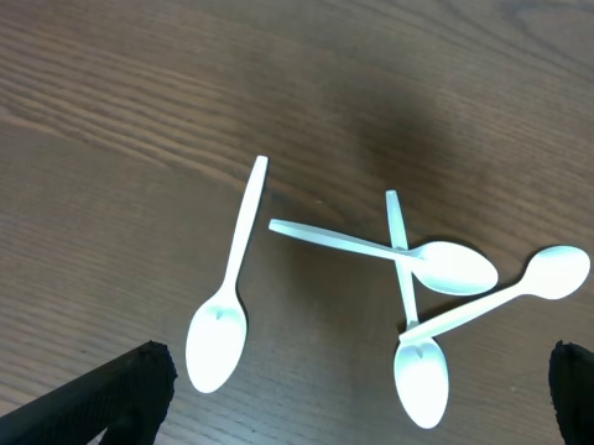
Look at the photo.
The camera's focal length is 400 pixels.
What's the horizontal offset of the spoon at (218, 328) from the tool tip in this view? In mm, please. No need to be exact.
91 mm left.
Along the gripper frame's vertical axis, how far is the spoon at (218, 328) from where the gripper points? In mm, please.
107 mm down.
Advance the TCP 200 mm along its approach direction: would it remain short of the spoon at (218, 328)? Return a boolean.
False
